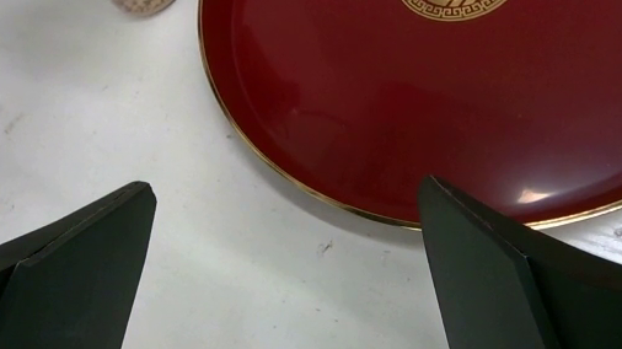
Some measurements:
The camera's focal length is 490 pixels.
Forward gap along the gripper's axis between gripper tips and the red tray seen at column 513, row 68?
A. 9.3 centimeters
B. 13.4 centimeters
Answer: A
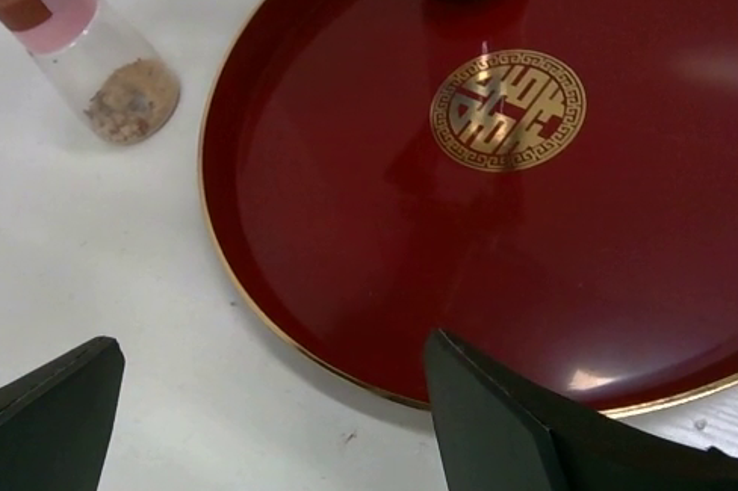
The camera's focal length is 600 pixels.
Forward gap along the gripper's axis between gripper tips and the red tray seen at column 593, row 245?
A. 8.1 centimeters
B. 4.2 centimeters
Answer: A
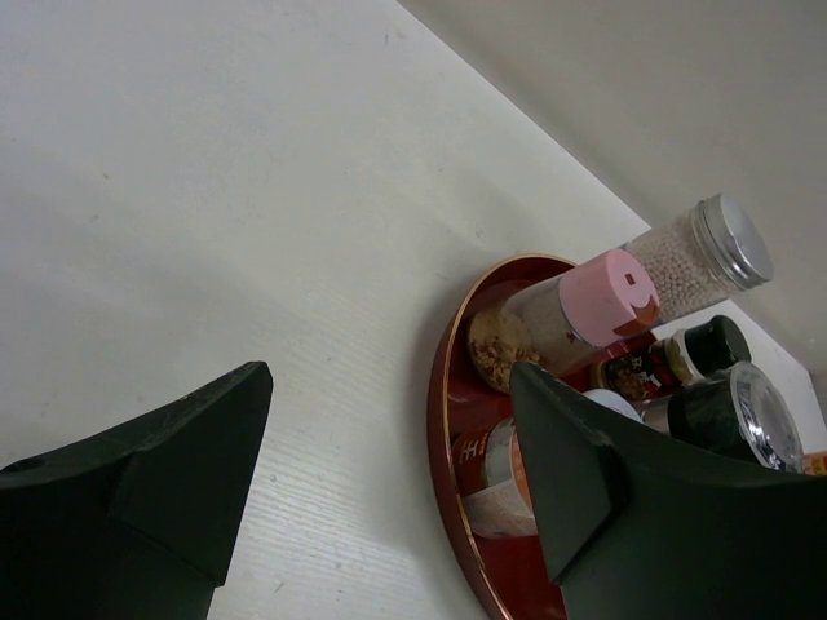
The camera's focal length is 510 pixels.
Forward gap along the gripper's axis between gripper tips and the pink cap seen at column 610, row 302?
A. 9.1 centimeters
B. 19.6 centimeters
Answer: A
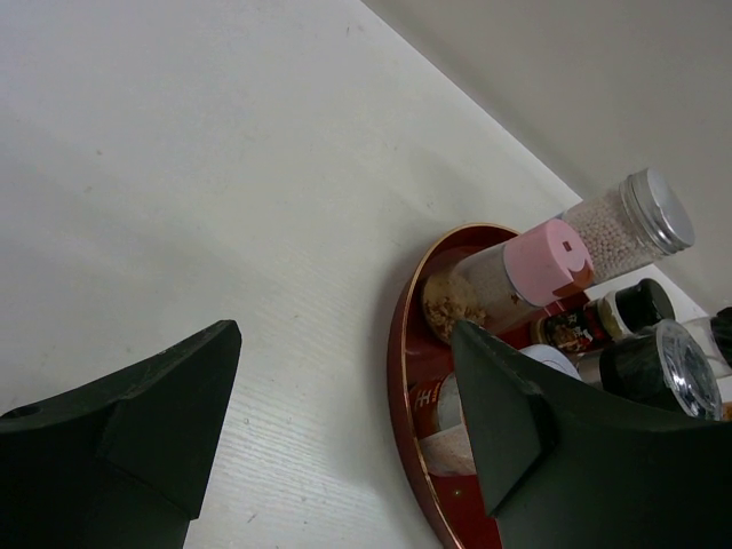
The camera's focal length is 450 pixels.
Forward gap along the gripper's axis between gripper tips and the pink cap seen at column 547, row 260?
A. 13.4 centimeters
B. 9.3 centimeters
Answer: B
